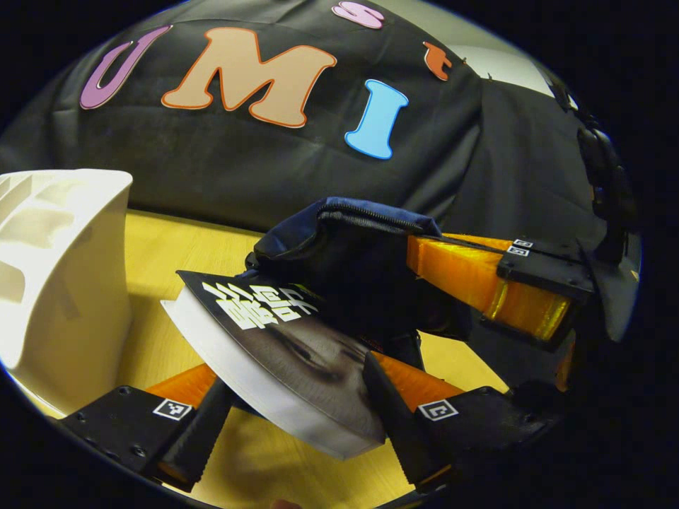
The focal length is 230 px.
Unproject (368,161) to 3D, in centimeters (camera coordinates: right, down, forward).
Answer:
(9.1, -30.3, 60.4)

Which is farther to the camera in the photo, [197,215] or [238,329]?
[197,215]

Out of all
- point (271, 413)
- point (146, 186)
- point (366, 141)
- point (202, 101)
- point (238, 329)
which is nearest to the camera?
point (271, 413)

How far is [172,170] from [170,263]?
0.29m

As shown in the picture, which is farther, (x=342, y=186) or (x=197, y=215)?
(x=342, y=186)

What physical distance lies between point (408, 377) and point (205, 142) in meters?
0.58

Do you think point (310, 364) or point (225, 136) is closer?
point (310, 364)

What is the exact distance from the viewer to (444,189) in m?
0.73

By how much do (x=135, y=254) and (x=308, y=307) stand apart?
1.235 feet

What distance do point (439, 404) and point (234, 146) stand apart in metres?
0.59

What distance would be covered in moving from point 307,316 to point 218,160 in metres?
0.50

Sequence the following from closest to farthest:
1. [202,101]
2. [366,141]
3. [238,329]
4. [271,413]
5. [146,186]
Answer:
[271,413], [238,329], [202,101], [146,186], [366,141]

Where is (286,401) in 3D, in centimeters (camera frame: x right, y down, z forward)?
(-2.1, 7.5, 7.9)

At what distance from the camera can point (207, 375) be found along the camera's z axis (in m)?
0.09

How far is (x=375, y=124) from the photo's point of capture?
53.7 cm

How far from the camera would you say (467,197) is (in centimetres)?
70.9

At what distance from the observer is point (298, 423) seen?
0.07 m

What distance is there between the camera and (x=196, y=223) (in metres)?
0.52

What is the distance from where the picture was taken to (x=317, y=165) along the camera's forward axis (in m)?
0.56

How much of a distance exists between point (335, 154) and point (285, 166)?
0.14 m

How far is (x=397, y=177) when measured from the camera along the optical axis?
2.184 feet

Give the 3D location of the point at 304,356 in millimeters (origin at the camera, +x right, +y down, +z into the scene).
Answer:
(-17, 63, 110)

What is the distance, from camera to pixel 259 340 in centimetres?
10.1
